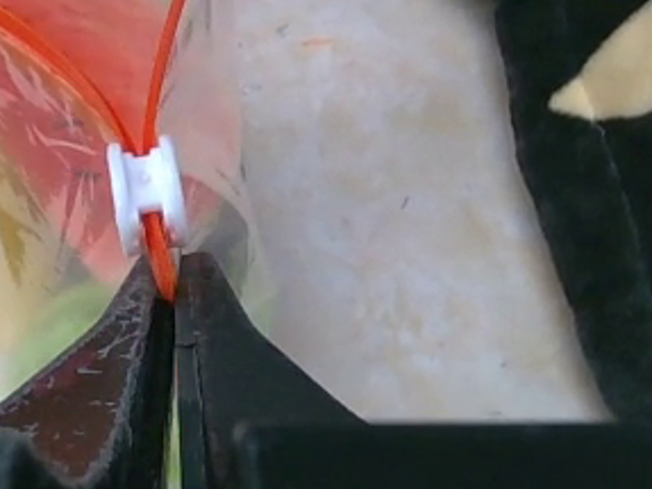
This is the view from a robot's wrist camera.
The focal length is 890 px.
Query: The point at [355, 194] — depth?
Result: 422 mm.
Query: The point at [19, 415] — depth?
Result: 80 mm.
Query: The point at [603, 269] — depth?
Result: 379 mm.
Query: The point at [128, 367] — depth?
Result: 93 mm.
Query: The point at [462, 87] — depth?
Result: 451 mm.
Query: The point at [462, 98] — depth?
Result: 450 mm.
